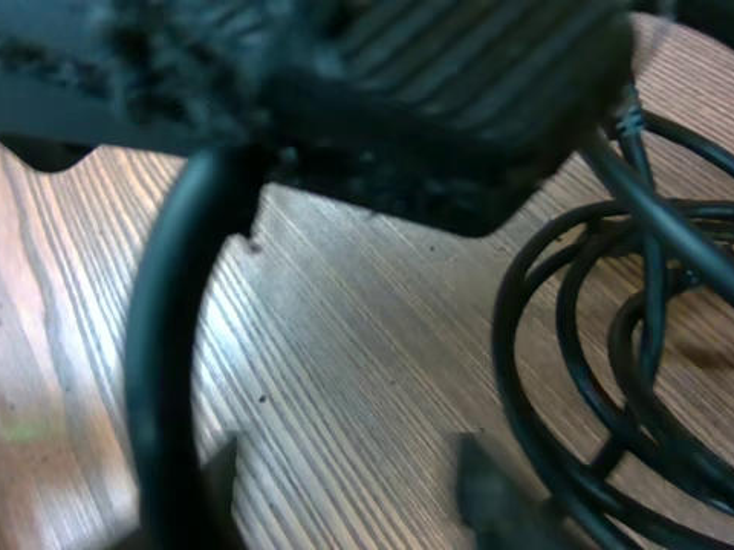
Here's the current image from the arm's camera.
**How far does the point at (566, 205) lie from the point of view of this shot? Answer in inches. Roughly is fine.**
About 8 inches.

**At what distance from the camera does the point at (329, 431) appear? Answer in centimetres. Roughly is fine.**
About 22 centimetres.

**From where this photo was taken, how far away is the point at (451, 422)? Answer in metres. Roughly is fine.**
About 0.20 metres.

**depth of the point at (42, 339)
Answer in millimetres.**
About 313 millimetres.

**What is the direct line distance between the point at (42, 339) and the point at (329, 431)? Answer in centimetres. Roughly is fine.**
About 21 centimetres.

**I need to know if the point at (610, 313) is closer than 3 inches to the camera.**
No.

